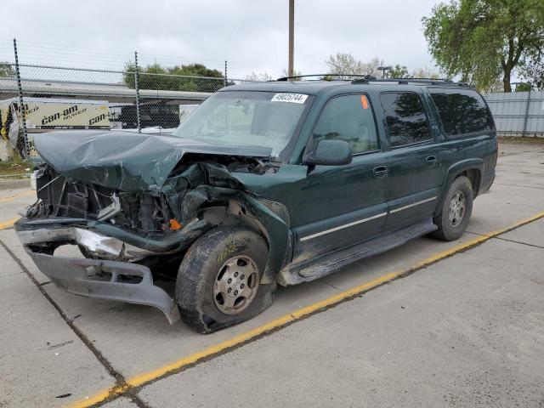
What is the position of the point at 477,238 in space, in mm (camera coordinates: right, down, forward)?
(2615, 439, 5895)

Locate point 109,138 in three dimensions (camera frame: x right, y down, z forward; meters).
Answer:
(-1.23, -0.49, 3.50)

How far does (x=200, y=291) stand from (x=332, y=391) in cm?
109

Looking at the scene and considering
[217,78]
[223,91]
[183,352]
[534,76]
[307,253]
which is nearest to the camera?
[183,352]

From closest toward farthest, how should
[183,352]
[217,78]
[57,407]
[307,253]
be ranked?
[57,407]
[183,352]
[307,253]
[217,78]

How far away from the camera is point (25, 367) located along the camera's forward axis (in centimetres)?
297

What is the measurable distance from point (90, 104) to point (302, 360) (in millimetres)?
13042

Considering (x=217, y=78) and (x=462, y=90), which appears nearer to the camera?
(x=462, y=90)

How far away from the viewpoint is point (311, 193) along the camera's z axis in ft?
12.3

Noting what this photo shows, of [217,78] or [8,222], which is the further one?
[217,78]

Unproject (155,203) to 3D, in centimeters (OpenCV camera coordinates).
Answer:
(-81, 0, 321)

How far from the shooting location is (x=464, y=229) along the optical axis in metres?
5.94

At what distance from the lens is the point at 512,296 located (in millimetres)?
4164

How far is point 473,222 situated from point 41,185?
5640 millimetres

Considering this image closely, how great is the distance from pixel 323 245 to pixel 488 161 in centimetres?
330

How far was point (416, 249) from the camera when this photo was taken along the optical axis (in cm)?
546

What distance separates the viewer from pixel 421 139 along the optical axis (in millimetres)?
4906

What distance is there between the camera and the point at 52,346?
10.6 feet

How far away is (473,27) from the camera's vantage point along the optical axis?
25.2 m

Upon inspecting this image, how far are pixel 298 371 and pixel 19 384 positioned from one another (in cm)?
171

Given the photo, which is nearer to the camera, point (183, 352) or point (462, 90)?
point (183, 352)

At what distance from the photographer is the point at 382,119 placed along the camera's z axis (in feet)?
14.6

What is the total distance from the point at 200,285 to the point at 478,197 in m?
6.73
